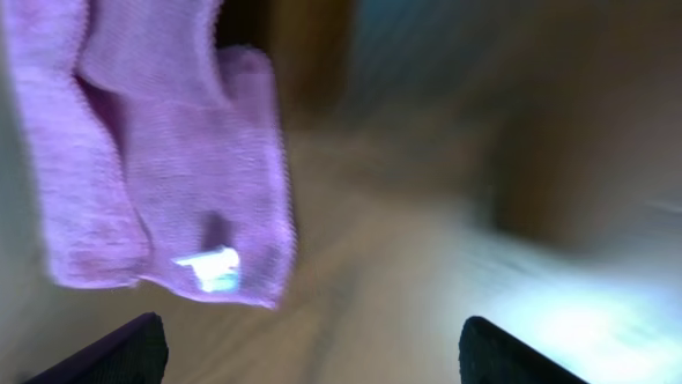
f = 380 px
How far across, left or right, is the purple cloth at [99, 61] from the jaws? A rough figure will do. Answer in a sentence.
Compared with the fingertips, the purple cloth sits off to the side by 8 cm left.
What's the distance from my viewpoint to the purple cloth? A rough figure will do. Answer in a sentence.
The purple cloth lies at roughly 15 cm from the camera.
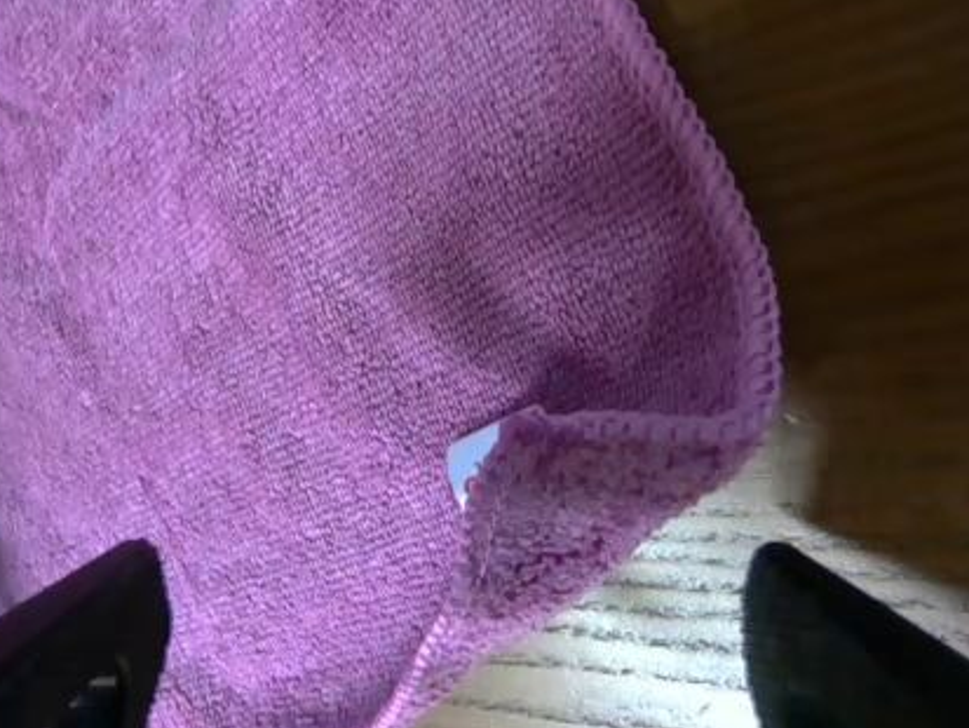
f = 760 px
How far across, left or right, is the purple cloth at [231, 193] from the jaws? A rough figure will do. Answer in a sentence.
Compared with the fingertips, the purple cloth at [231, 193] sits off to the side by 4 cm left.
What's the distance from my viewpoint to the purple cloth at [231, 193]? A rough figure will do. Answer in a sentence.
The purple cloth at [231, 193] lies at roughly 15 cm from the camera.
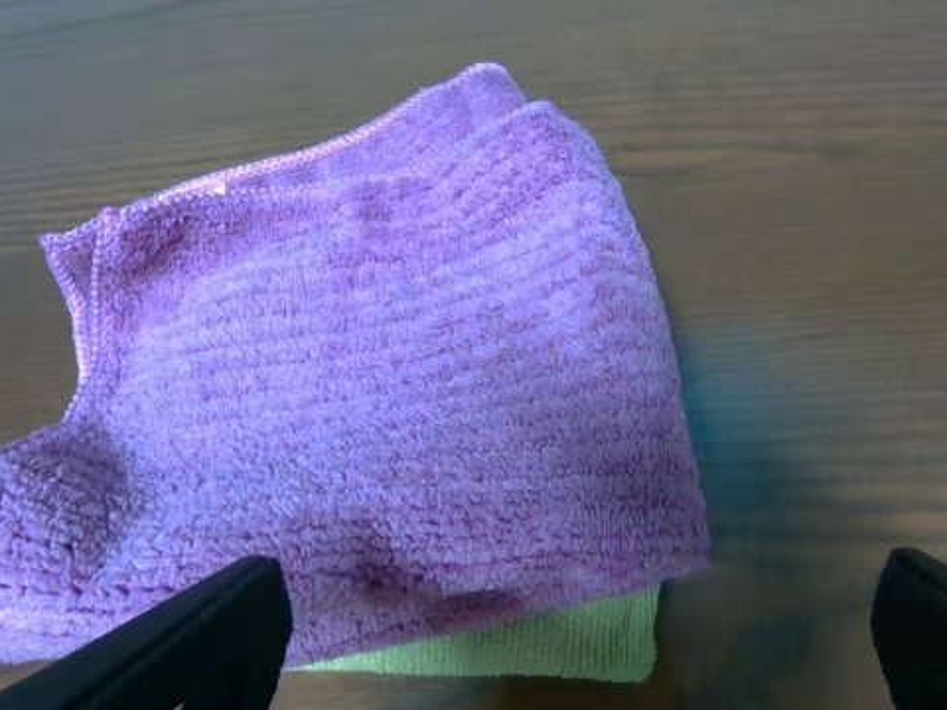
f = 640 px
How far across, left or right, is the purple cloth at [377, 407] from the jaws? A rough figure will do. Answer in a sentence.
Compared with the fingertips, the purple cloth at [377, 407] sits off to the side by 5 cm left.
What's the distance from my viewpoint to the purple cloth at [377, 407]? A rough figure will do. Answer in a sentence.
The purple cloth at [377, 407] lies at roughly 16 cm from the camera.
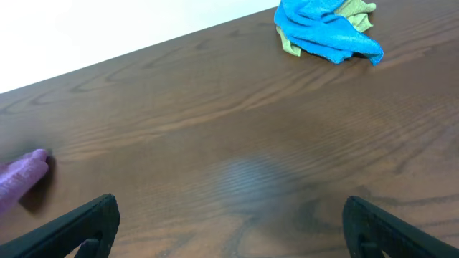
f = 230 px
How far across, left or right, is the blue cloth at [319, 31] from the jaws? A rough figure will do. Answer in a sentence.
Compared with the fingertips, the blue cloth at [319, 31] sits off to the side by 17 cm right.
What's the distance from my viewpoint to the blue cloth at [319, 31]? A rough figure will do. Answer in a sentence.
The blue cloth at [319, 31] lies at roughly 43 cm from the camera.
